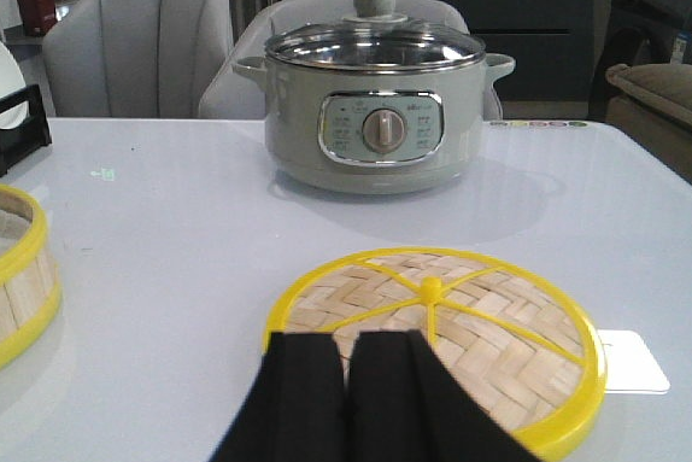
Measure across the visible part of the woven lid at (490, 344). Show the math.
Real span: about 21.1 cm
Edges: (321, 267), (601, 395)
Span in pixels = sqrt((601 - 321)^2 + (395 - 267)^2) = 308 px
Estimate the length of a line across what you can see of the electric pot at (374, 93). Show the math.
Real span: about 25.5 cm
Edges: (267, 41), (472, 156)
Span in pixels = sqrt((472 - 267)^2 + (156 - 41)^2) = 235 px
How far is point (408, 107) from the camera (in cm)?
55.4
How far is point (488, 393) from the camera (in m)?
0.326
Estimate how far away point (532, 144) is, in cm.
78.4
